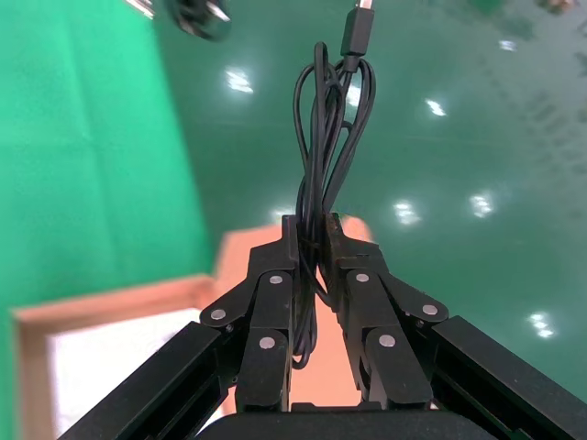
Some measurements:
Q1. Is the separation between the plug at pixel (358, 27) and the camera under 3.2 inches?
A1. no

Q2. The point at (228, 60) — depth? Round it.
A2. 26 inches

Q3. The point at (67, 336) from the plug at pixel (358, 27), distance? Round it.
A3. 15 inches

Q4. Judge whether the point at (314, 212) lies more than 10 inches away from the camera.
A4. no

